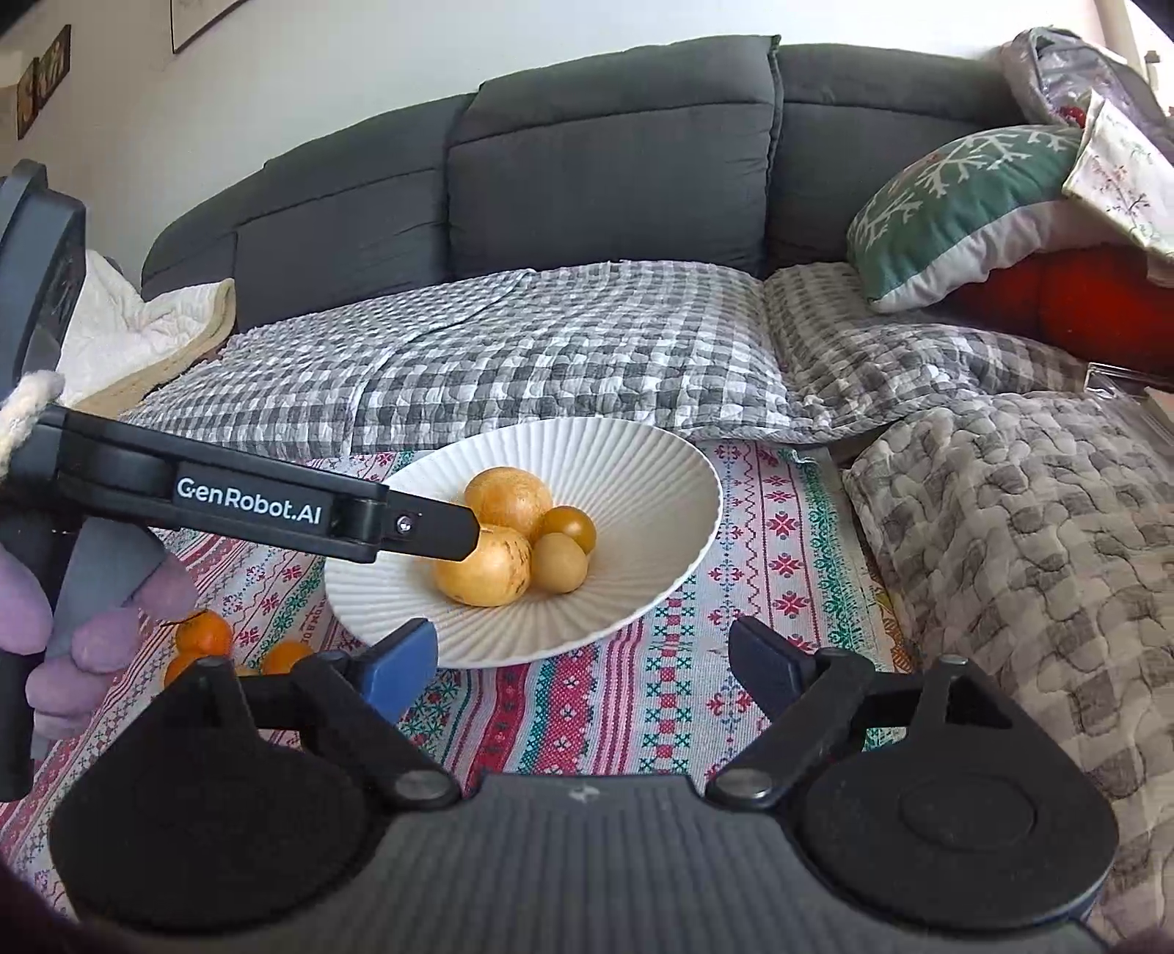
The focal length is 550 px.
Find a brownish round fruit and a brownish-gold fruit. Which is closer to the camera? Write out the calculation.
Brownish round fruit: at (569, 521), depth ≈ 28.1 cm
Brownish-gold fruit: at (495, 574), depth ≈ 25.0 cm
Depths: 25.0 < 28.1
Answer: brownish-gold fruit
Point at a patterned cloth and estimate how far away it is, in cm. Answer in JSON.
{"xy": [1017, 521], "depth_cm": 18.2}
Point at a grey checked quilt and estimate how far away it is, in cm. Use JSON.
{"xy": [703, 352], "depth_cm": 41.2}
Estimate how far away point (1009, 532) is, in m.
0.18
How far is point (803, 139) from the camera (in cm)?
66.1
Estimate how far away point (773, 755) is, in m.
0.06
